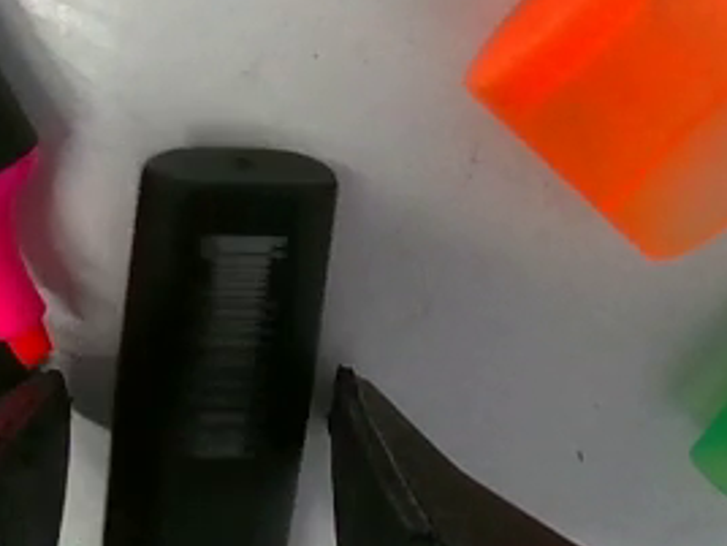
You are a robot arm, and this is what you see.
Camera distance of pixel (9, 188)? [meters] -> 0.122 meters
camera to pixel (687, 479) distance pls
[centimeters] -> 15.9 centimeters
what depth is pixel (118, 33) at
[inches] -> 4.9 inches
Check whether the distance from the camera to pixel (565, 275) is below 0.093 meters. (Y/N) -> N
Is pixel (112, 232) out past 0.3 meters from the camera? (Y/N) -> N
